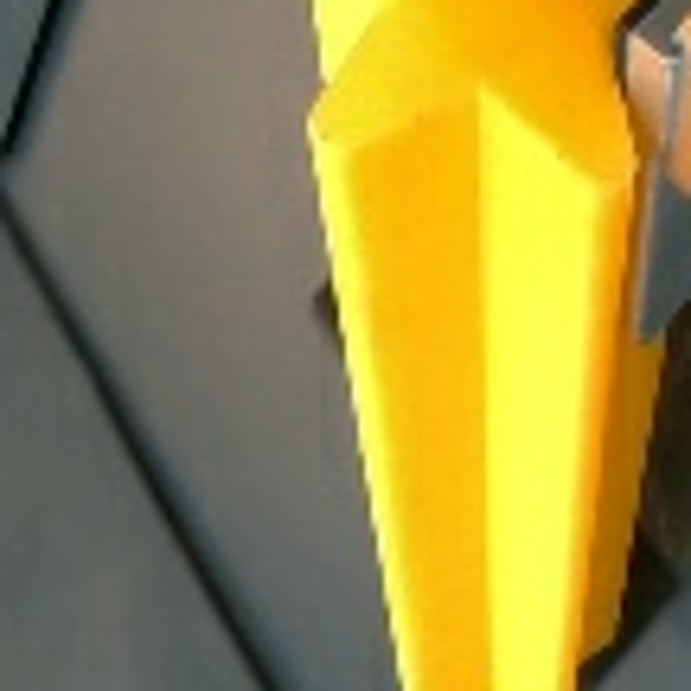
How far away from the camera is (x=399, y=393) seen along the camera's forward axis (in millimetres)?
140

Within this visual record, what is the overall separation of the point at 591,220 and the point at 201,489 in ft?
1.012

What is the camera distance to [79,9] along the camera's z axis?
417mm

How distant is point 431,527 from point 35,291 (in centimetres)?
31.6

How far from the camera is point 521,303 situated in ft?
0.421

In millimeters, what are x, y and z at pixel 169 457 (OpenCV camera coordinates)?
(-68, 33, 410)

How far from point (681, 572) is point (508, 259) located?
171mm

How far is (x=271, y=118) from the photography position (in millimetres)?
358

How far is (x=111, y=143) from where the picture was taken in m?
0.413

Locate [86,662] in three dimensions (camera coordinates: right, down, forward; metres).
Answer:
(-0.094, 0.089, 0.389)

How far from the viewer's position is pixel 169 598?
0.394 metres

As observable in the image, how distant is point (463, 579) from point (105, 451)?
0.866 ft

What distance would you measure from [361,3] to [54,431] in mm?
317

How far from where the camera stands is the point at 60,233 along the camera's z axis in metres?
0.439

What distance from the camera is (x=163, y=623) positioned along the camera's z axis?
1.282 ft

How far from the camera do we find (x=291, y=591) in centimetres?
37.6

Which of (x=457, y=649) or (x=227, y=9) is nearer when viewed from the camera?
(x=457, y=649)

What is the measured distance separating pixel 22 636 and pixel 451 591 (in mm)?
262

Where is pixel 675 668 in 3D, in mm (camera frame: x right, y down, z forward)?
(96, 71, 280)
